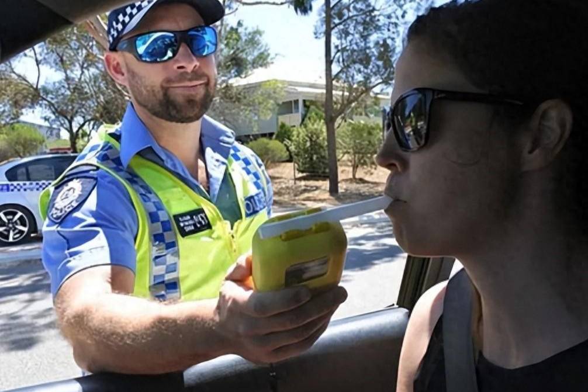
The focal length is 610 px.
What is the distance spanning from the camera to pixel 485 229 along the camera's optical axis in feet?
3.51

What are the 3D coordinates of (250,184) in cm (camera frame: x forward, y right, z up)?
(208, -15, 4)

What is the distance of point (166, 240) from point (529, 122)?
1.04m

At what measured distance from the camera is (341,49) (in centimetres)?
1037

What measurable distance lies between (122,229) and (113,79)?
2.44ft

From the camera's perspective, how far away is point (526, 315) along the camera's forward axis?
1118mm

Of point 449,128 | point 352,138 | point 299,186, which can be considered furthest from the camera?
point 352,138

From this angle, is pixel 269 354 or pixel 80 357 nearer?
pixel 269 354

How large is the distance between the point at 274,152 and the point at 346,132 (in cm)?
208

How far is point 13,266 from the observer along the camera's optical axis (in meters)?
7.11

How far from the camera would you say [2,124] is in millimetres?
18469

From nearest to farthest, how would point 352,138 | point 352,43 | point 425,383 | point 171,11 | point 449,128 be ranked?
point 449,128 → point 425,383 → point 171,11 → point 352,43 → point 352,138

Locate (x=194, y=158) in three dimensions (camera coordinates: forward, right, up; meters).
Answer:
(2.04, -0.33, 0.12)

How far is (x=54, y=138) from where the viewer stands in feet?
63.1

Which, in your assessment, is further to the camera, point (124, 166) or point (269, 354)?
point (124, 166)

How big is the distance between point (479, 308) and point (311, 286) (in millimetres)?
383

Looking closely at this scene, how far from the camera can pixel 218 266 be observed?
5.88 feet

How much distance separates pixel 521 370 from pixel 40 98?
17.5 metres

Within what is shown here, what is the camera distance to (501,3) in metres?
1.06

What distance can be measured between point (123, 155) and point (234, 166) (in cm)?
45

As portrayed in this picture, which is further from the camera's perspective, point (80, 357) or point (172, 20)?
point (172, 20)

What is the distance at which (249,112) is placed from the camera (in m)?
18.4

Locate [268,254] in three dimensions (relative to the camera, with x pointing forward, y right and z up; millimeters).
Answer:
(1062, -44, -101)
